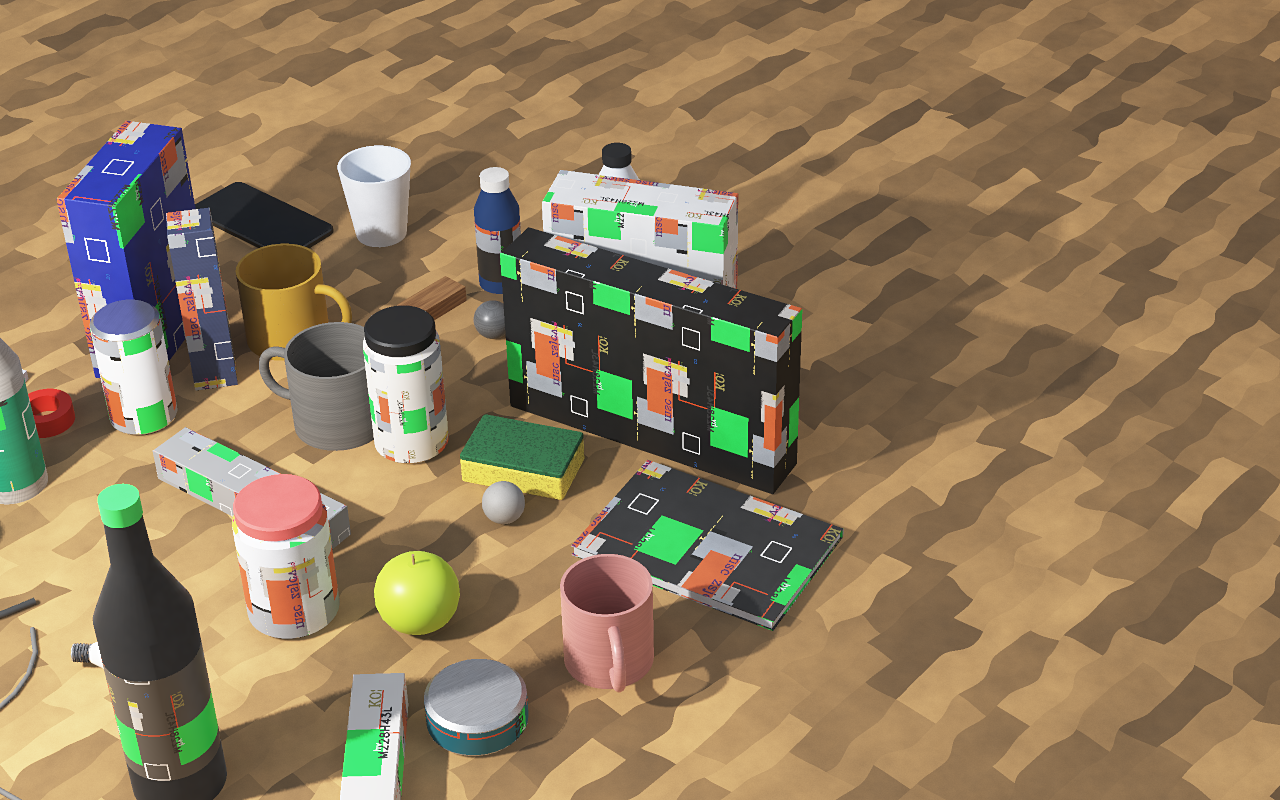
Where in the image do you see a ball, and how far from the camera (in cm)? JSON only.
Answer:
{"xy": [503, 502], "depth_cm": 195.8}

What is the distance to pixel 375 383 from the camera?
78.77 inches

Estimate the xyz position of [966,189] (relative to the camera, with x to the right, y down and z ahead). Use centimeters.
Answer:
(37.0, -23.8, 242.6)

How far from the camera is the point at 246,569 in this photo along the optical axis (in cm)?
182.7

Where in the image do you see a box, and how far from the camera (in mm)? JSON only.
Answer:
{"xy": [201, 298], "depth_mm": 2088}

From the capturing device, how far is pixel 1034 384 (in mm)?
2138

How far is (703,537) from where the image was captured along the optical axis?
76.67 inches

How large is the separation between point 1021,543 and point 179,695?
2.532ft

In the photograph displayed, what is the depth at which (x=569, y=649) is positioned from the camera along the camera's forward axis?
5.938 ft

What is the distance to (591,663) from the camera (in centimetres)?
179.9

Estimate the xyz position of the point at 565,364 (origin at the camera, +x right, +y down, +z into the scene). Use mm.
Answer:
(-71, -34, 2051)

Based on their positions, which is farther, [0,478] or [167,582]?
[0,478]

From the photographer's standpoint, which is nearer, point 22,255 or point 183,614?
point 183,614

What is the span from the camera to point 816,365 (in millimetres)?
2169

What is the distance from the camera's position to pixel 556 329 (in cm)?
203.1

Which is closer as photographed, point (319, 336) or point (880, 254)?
point (319, 336)

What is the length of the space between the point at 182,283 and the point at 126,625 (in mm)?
559

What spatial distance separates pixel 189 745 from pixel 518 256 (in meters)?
0.575

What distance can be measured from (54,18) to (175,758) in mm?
1417
